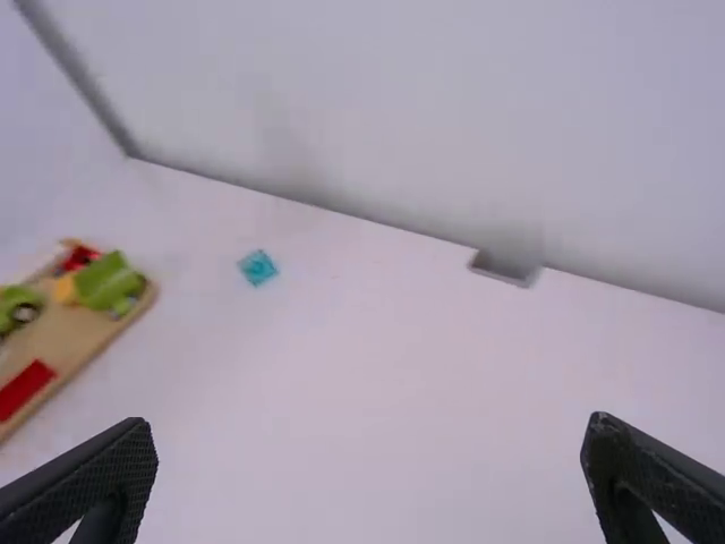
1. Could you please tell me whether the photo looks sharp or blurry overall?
The photo looks rather soft and blurry overall.
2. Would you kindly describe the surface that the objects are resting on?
They are resting on a plain, pale, flat surface with pale walls behind it.
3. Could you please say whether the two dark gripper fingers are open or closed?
They are open.
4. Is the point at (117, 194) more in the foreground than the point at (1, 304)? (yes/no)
No.
